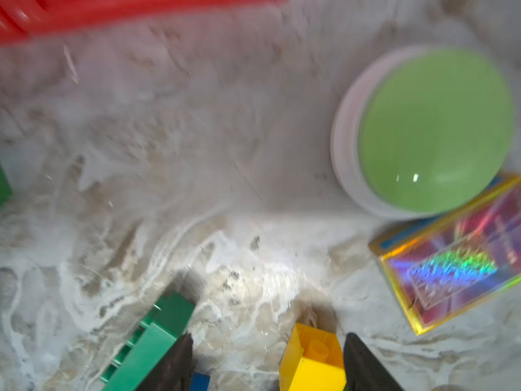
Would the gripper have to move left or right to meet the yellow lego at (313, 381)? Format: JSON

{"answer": "right"}

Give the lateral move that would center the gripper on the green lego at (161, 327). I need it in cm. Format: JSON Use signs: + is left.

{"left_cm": 6.1}

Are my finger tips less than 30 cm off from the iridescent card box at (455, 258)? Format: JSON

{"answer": true}

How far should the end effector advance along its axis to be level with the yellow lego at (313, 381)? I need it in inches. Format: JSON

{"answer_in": 0.9}

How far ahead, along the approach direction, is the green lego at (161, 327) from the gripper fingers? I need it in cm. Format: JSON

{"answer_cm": 3.4}

